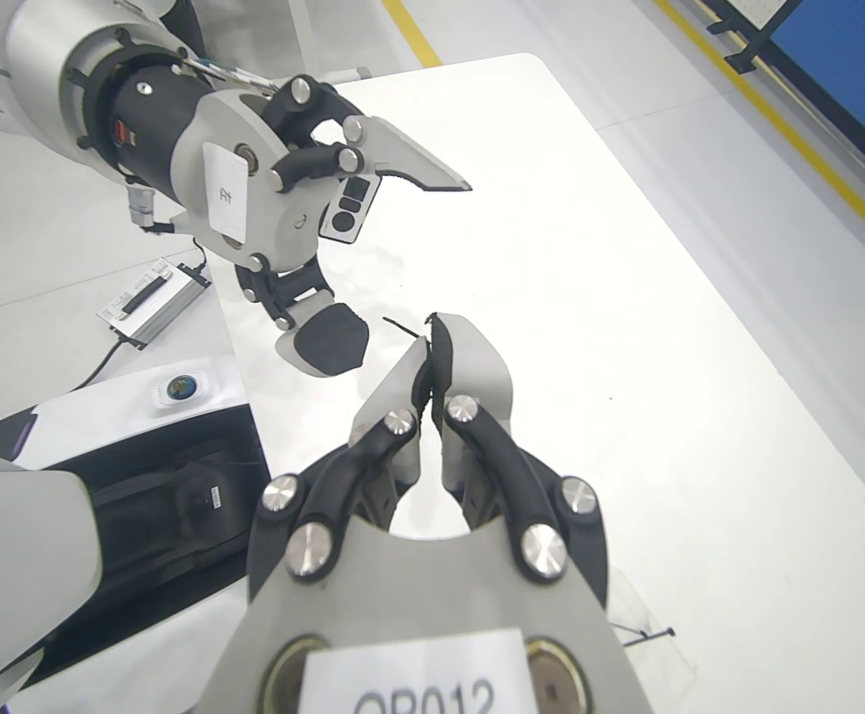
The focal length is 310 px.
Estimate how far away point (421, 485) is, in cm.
29.8
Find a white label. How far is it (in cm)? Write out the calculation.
Pixel: (478, 673)
Edge pixels: (304, 671), (528, 671)
Apparent span = 528 - 304 = 224 px
Actual span ≈ 3.3 cm
Depth = focal length × actual span / apparent span = 310 × 3.3 / 224 = 4.6 cm
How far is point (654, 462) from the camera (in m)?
0.333
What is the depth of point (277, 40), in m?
1.411
